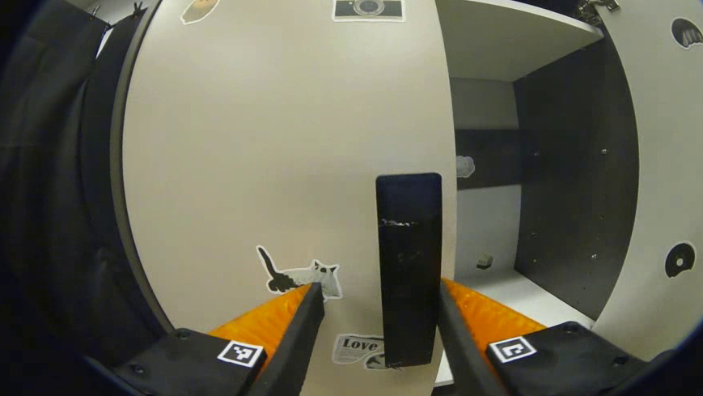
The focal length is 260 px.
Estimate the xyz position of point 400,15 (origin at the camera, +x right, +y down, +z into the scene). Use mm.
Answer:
(30, -134, 127)

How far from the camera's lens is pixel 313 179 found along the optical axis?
0.149 metres

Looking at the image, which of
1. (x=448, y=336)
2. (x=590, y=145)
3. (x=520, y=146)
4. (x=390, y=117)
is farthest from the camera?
(x=520, y=146)

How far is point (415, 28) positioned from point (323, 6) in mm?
66

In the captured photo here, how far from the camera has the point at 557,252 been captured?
0.330m

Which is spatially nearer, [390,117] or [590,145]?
[390,117]

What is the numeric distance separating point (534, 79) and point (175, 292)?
59.1 centimetres

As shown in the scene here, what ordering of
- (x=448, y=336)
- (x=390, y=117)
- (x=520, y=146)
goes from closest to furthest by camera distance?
(x=448, y=336) < (x=390, y=117) < (x=520, y=146)

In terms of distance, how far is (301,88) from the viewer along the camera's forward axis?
14.0 centimetres

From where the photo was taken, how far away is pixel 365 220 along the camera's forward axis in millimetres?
151

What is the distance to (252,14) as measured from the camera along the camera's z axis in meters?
0.132

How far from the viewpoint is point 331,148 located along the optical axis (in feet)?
0.475

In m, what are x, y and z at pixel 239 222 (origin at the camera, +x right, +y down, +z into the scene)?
(-0.073, 0.020, 0.157)

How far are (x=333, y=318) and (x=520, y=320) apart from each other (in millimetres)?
125

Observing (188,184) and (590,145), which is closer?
(188,184)

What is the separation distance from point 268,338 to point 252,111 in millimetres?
140

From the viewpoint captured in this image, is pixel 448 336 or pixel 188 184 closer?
pixel 448 336

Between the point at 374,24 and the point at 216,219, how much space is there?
0.585ft

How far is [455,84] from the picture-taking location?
397 mm

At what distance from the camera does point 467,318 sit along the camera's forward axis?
9.7 cm

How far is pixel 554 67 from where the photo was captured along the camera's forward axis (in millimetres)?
259

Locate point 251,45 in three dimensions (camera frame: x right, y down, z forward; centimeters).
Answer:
(-7.0, -11.2, 13.6)

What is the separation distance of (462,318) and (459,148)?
0.407 metres
